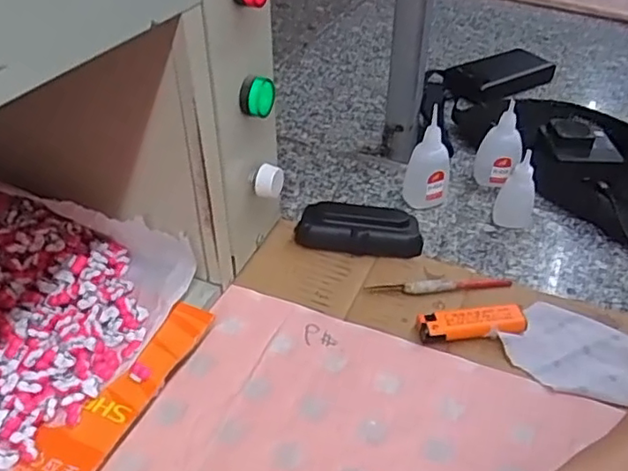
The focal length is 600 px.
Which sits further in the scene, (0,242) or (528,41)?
(528,41)

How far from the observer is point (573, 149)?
59.2cm

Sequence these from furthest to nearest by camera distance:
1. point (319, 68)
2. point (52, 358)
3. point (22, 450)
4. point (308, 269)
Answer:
point (319, 68) → point (308, 269) → point (52, 358) → point (22, 450)

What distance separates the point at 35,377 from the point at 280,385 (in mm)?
149

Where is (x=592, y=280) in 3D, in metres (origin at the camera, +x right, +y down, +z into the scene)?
(0.235, 0.038, 0.494)

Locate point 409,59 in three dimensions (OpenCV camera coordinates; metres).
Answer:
(0.091, -0.167, 0.568)

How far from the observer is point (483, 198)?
58.5 cm

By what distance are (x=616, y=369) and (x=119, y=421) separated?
12.98 inches

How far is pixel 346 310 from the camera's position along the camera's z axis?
0.462 meters

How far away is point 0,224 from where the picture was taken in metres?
0.452

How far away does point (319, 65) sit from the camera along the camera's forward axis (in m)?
0.812

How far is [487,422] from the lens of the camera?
389 millimetres

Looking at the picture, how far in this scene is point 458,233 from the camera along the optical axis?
545 mm

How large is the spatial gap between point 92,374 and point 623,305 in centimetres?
39.7

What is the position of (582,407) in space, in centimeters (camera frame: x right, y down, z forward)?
(17.9, 11.5, 39.1)

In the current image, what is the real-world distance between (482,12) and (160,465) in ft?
2.822

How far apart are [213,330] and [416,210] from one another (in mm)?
231

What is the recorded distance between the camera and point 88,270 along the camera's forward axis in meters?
0.438

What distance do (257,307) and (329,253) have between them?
83 mm

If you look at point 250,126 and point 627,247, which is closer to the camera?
point 250,126

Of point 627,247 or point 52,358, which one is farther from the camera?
point 627,247

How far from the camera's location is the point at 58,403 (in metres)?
0.375

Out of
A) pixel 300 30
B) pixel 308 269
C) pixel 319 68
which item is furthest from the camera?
pixel 300 30
